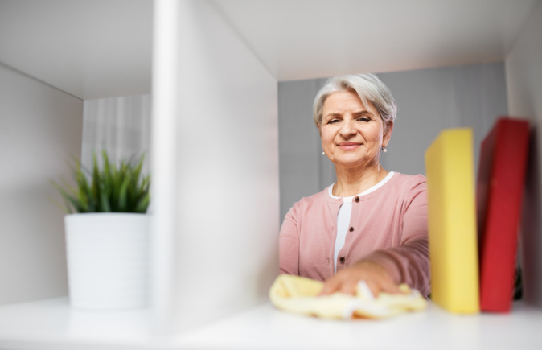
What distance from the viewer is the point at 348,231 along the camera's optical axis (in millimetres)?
1242

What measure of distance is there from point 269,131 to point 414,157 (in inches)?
19.0

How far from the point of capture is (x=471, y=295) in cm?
62

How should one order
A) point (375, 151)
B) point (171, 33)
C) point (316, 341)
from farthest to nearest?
1. point (375, 151)
2. point (171, 33)
3. point (316, 341)

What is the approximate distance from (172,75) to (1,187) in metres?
0.59

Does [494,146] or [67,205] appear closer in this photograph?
[494,146]

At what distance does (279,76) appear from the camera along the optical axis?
3.40 ft

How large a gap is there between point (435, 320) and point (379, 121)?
2.62ft

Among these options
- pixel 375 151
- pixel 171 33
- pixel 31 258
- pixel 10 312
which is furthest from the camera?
pixel 375 151

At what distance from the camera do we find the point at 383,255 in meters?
0.72

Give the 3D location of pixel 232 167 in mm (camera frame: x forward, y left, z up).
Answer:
(751, 62, 12)

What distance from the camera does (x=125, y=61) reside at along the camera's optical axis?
998 mm

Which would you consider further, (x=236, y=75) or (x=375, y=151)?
(x=375, y=151)

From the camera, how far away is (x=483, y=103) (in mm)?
1192

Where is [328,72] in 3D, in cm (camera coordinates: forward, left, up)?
(103, -13, 23)

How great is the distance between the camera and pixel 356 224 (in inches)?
49.0

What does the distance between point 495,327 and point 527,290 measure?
1.00 ft

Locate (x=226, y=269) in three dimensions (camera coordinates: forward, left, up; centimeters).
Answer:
(70, 7, -14)

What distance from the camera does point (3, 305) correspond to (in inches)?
35.5

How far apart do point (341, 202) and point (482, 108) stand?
1.45 ft

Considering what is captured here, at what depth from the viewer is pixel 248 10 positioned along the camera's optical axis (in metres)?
0.74

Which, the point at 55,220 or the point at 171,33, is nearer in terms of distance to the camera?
the point at 171,33

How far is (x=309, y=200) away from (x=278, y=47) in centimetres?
53
